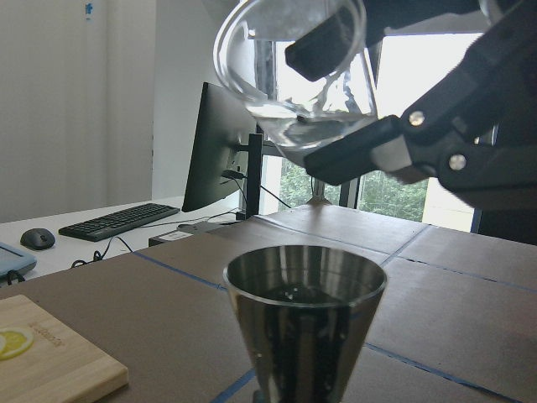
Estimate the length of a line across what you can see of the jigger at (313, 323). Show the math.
Physical size ≈ 3.8 cm
Opposite edges: (238, 323), (371, 323)
Size in pixels = 371 − 238 = 133 px
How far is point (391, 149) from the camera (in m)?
0.122
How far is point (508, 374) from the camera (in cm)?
46.6
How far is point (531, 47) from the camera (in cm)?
10.0
